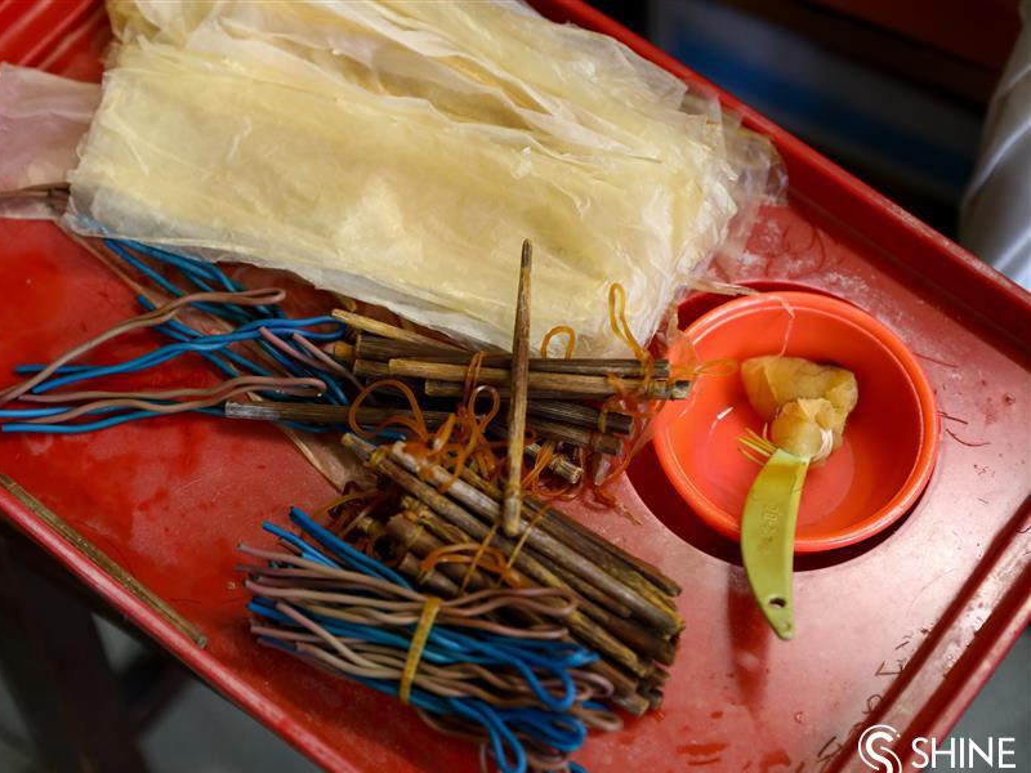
- Is the breadth of the orange plastic bowl smaller than 20 cm?
a) No b) Yes
- b) Yes
- Estimate the distance from the camera to the bundle of wooden sticks at pixel (540, 555).
a) 65.3 cm b) 32.2 cm
- a) 65.3 cm
- What's the range from the camera to the orange plastic bowl?
a) 33.1 cm b) 71.9 cm
- b) 71.9 cm
